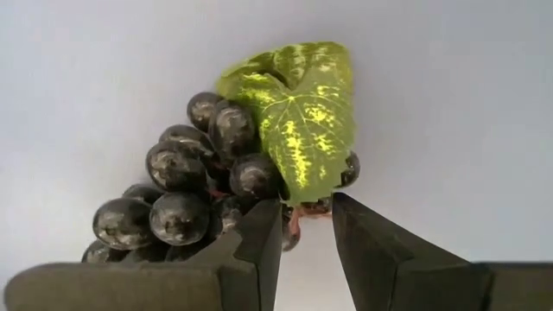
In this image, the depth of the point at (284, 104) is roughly 9.5 centimeters.
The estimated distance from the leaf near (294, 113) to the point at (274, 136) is 1.0 centimeters.
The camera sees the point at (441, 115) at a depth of 12.2 centimeters.
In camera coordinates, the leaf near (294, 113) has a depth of 9.3 centimeters.
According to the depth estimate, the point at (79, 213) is 14.6 centimeters from the camera.
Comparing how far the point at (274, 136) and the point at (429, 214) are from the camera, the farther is the point at (429, 214).
